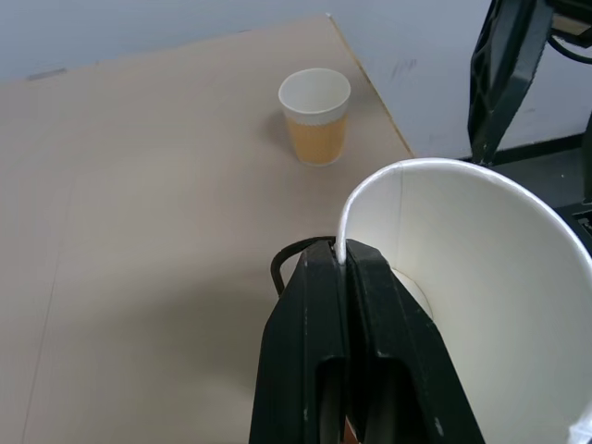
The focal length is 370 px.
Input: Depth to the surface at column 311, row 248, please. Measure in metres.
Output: The surface at column 311, row 248 sits about 0.083 metres away.
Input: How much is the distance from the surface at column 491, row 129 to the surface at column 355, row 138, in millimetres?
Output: Approximately 319 millimetres.
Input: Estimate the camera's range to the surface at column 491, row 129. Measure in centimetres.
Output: Approximately 11.8 centimetres.
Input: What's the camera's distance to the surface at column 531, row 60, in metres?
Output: Looks like 0.118 metres.
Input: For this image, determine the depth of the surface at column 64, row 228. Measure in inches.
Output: Roughly 15.6 inches from the viewpoint.
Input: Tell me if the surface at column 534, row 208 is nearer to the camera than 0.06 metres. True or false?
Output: False
